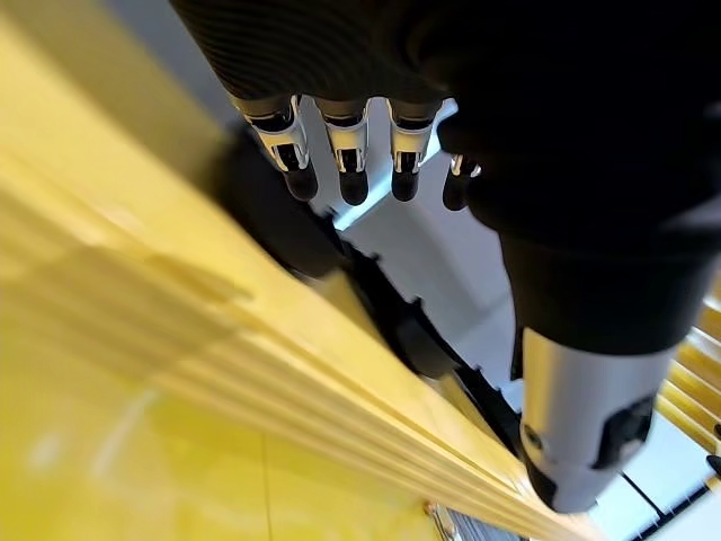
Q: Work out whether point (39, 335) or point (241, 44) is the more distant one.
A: point (39, 335)
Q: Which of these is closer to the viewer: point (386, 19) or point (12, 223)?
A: point (386, 19)
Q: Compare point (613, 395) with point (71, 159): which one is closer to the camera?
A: point (613, 395)
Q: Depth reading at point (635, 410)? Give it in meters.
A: 0.064 m
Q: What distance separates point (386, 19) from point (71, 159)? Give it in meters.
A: 0.142 m
